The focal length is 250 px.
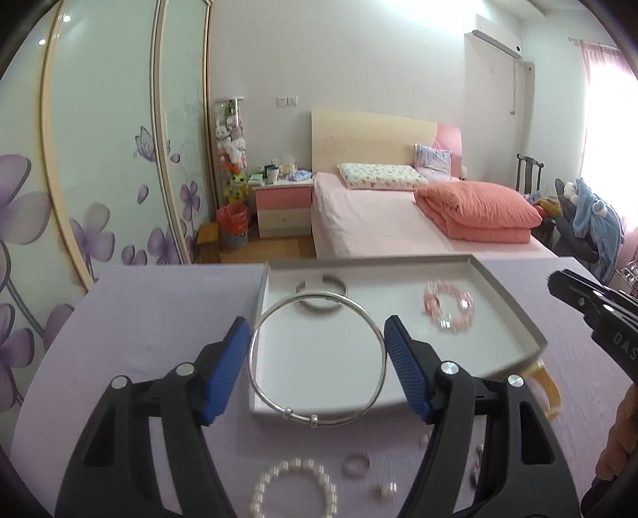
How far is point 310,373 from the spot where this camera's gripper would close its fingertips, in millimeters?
117

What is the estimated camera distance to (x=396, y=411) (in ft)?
0.570

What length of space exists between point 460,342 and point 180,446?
0.291 metres

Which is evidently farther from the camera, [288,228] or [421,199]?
[288,228]

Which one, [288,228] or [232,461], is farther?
[288,228]

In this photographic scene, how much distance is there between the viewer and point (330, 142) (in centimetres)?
191.1

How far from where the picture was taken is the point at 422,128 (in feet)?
6.199

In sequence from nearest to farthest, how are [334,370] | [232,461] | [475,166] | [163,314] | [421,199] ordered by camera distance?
[232,461] → [334,370] → [163,314] → [421,199] → [475,166]

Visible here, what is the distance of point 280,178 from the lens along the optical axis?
6.175 ft

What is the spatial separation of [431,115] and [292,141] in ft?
4.490

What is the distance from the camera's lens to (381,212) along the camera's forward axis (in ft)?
4.510

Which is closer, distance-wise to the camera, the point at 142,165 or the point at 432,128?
the point at 142,165

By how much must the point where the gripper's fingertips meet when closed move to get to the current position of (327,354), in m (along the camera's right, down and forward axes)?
(0.010, 0.063, 0.109)

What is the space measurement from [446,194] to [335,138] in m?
1.141

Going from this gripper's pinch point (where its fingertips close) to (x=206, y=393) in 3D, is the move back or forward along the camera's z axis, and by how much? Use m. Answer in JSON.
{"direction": "back", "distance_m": 0.068}

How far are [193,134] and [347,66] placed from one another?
1.394 m

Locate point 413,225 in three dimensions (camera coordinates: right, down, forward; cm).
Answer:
(51.7, -18.8, 124.8)

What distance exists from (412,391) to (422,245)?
1.103 meters

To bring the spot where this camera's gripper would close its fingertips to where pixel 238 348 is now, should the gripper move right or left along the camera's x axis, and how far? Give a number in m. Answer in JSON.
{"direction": "left", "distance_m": 0.033}

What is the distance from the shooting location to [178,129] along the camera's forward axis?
4.045 ft

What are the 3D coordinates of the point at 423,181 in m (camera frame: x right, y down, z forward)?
(0.805, -0.598, 1.689)

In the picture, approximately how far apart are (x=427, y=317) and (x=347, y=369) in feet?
0.419

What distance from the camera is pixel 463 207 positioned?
1027mm

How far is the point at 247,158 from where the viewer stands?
1974mm

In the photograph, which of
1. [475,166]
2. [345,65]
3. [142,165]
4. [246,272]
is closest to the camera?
[246,272]

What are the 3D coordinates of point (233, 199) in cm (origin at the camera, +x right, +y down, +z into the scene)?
(-71.5, -51.1, 194.0)
